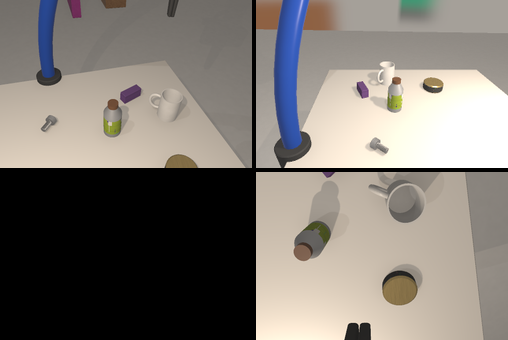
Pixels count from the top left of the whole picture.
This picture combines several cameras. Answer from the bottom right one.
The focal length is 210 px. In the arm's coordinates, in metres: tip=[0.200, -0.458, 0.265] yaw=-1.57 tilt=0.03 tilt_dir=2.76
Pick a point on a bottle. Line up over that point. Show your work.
Bottle: at (311, 241)
Spot straight below the gripper: (370, 213)
Error right in the picture: about -0.105 m
Error up in the picture: about -0.026 m
Picture right, in the arm's axes = (cos(yaw), sin(yaw)) = (cos(-1.57), sin(-1.57)) = (0.001, -1.000)
Picture up, in the arm's axes = (-sin(yaw), cos(yaw)) = (1.000, 0.001)
Move = error right * picture right + error up * picture up = -0.105 * (0.001, -1.000) + (-0.026) * (1.000, 0.001) = (-0.026, 0.105) m
New position = tip + move = (0.200, -0.458) + (-0.026, 0.105) = (0.174, -0.353) m
Length of the move = sqrt((-0.026)^2 + 0.105^2) = 0.108 m
Lined up before moving (within 0.02 m)? 0.108 >= 0.02, so no
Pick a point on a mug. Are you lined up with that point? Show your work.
Mug: at (402, 201)
Spot straight below the gripper: (370, 213)
Error right in the picture: about 0.067 m
Error up in the picture: about 0.025 m
Picture right, in the arm's axes = (cos(yaw), sin(yaw)) = (cos(-1.57), sin(-1.57)) = (0.001, -1.000)
Picture up, in the arm's axes = (-sin(yaw), cos(yaw)) = (1.000, 0.001)
Move = error right * picture right + error up * picture up = 0.067 * (0.001, -1.000) + 0.025 * (1.000, 0.001) = (0.025, -0.067) m
New position = tip + move = (0.200, -0.458) + (0.025, -0.067) = (0.225, -0.525) m
Length of the move = sqrt(0.025^2 + (-0.067)^2) = 0.072 m
Lined up (within 0.02 m)? 0.072 >= 0.02, so no
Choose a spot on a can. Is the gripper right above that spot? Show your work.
Can: at (399, 288)
Spot straight below the gripper: (370, 213)
Error right in the picture: about 0.064 m
Error up in the picture: about -0.166 m
Picture right, in the arm's axes = (cos(yaw), sin(yaw)) = (cos(-1.57), sin(-1.57)) = (0.001, -1.000)
Picture up, in the arm's axes = (-sin(yaw), cos(yaw)) = (1.000, 0.001)
Move = error right * picture right + error up * picture up = 0.064 * (0.001, -1.000) + (-0.166) * (1.000, 0.001) = (-0.166, -0.064) m
New position = tip + move = (0.200, -0.458) + (-0.166, -0.064) = (0.034, -0.522) m
Length of the move = sqrt((-0.166)^2 + (-0.064)^2) = 0.178 m
Lined up (within 0.02 m)? 0.178 >= 0.02, so no
